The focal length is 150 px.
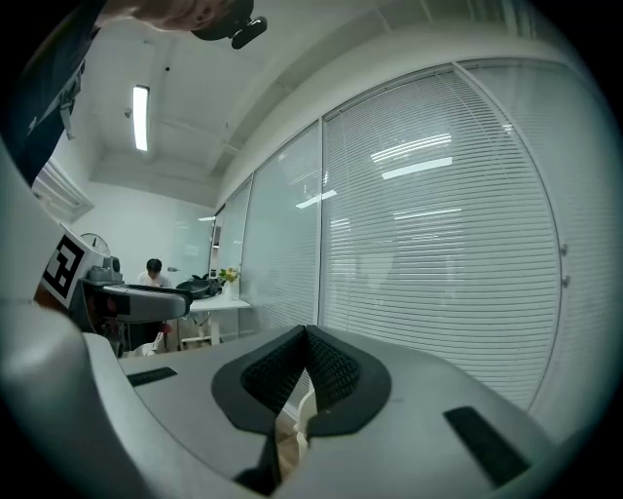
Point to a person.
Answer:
[154, 273]

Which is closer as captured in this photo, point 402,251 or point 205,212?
point 402,251

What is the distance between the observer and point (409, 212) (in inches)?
19.29

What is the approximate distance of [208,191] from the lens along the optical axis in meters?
1.992

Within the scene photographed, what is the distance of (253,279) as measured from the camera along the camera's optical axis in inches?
45.12

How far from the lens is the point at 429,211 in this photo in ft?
1.441

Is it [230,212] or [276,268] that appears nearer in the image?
[276,268]

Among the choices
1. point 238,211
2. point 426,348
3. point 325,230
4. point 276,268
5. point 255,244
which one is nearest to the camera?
point 426,348

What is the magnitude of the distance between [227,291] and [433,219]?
1.430 m

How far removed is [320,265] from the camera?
0.737 metres

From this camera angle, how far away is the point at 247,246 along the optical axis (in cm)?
127.1

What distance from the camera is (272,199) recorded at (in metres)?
1.102

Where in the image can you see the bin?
(305, 409)

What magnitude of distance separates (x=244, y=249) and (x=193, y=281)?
542 millimetres

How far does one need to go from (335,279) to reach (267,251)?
1.955ft

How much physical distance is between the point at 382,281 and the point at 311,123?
44.89 inches

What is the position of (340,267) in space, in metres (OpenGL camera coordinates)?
(0.132, -0.087, -0.668)

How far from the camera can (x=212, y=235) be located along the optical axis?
203.4 cm

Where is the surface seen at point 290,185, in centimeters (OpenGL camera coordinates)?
(-14.6, 43.8, -97.3)
